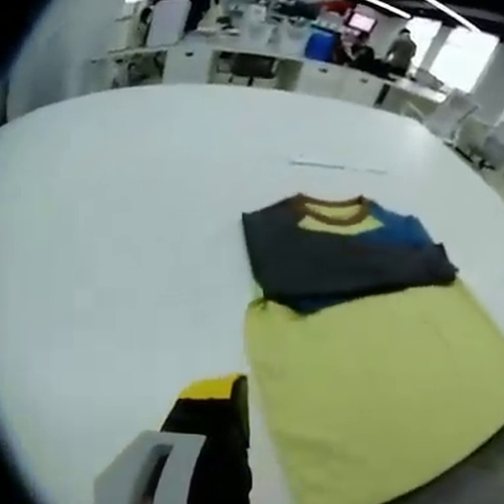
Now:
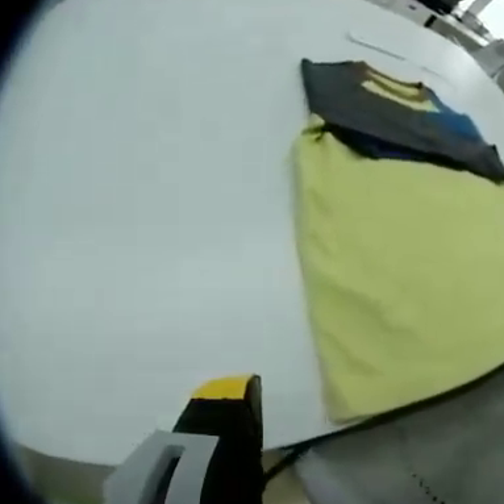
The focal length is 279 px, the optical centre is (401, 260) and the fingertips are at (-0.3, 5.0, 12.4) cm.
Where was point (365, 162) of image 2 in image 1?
[308, 318]
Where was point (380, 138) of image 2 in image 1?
[320, 292]
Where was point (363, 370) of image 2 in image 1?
[326, 490]
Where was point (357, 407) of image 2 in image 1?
out of view
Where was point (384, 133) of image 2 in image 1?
[324, 283]
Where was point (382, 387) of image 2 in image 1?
[345, 500]
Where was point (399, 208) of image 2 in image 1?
[343, 356]
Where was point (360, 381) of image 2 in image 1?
[325, 498]
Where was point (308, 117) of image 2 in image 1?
[253, 289]
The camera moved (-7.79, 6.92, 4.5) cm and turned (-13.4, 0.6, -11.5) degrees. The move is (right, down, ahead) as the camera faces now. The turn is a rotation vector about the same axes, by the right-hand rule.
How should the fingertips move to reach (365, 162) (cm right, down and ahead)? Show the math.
Match in image 1: (308, 318)
Lens distortion: too large to triangulate
Depth by eye: about 25.7 cm
Right of the camera: about -3.5 cm
Down from the camera: about -9.5 cm
Offset = (right, down, depth) - fingertips = (-3.5, -9.5, 25.7) - (-0.3, 5.0, 12.4) = (-3.2, -14.5, 13.3) cm
Is that point where the fingertips would close? no
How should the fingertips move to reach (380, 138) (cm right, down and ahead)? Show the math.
Match in image 1: (320, 292)
Lens distortion: too large to triangulate
Depth by eye: about 27.2 cm
Right of the camera: about -2.1 cm
Down from the camera: about -12.7 cm
Offset = (right, down, depth) - fingertips = (-2.1, -12.7, 27.2) - (-0.3, 5.0, 12.4) = (-1.8, -17.7, 14.8) cm
Is that point where the fingertips would close? no
